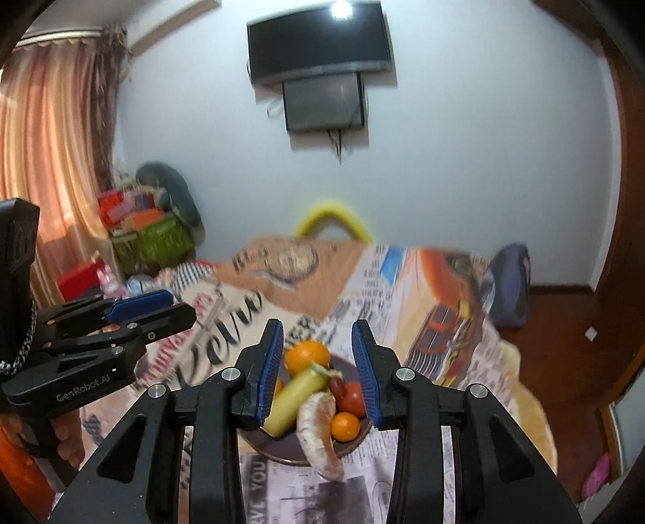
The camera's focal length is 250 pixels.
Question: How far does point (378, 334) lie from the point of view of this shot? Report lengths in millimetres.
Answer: approximately 409 millimetres

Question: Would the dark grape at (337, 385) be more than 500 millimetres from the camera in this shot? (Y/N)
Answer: N

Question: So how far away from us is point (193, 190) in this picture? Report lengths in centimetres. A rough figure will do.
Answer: approximately 149 centimetres

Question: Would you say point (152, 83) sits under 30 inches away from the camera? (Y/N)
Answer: N

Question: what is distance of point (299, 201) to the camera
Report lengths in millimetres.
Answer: approximately 1374 millimetres

